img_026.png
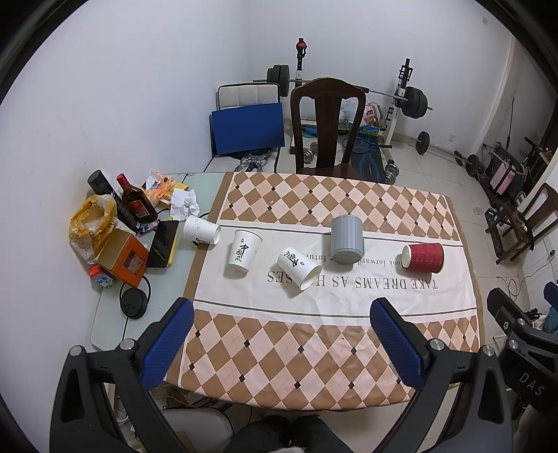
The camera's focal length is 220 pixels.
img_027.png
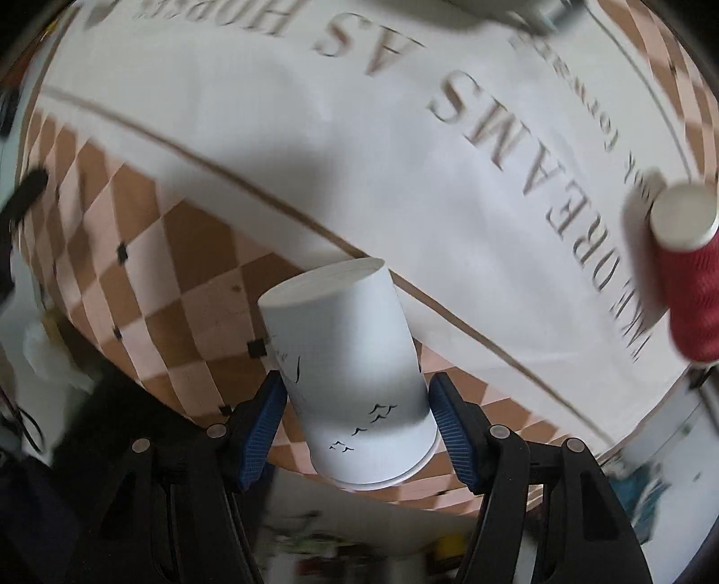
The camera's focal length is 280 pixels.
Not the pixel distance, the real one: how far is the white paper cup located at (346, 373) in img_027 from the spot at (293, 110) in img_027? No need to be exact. 11 centimeters
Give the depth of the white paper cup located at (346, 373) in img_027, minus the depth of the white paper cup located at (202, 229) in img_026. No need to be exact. -45 centimeters
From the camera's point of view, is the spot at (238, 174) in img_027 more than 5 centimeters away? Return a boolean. true
